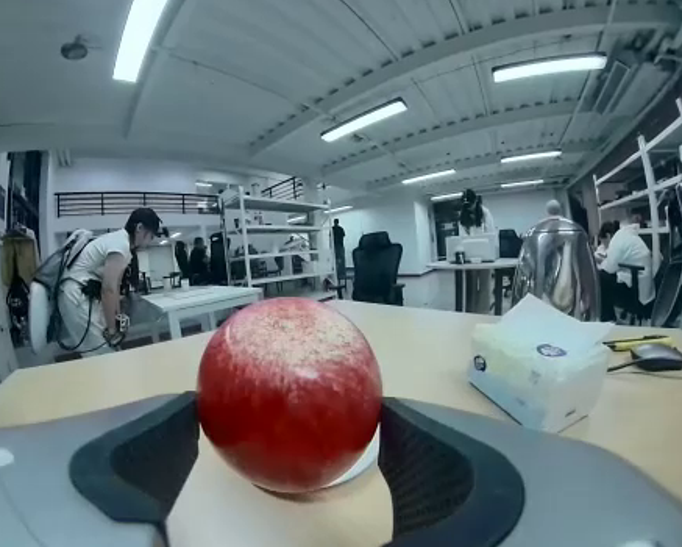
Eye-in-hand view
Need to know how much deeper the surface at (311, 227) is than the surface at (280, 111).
1.3 m.

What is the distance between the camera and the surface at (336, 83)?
2.3 m.

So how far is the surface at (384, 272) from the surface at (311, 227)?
2.1 m.

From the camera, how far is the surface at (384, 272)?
2.3 m.

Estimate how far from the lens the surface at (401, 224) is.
5.2 m.

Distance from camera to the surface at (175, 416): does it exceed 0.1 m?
Nope.

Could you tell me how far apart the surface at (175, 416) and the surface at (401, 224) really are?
5.5 m.

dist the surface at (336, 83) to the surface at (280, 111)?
0.8 m.

